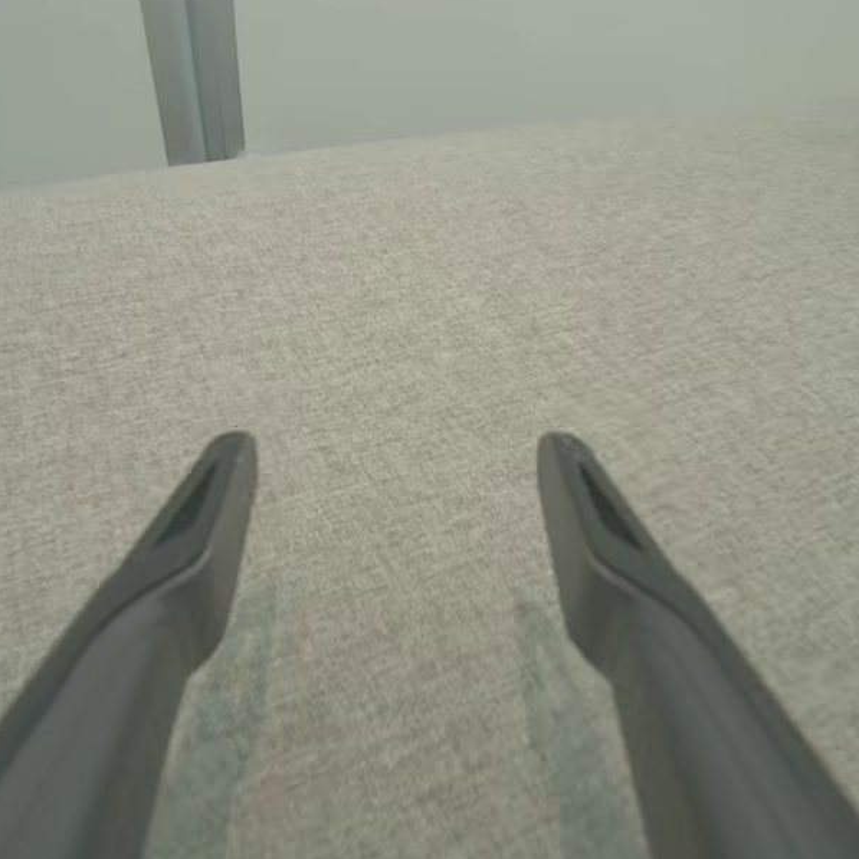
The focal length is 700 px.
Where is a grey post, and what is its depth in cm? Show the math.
Location: (190, 38)
Edges: (149, 43), (235, 37)
Span in pixels = sqrt((235 - 149)^2 + (43 - 37)^2) = 86 px
Actual span: about 6.8 cm
Depth = focal length * actual span / span in pixels = 700 * 6.8 / 86 = 55.3 cm
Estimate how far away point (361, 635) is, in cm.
11.8
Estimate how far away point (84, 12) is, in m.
0.496
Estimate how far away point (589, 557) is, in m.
0.083
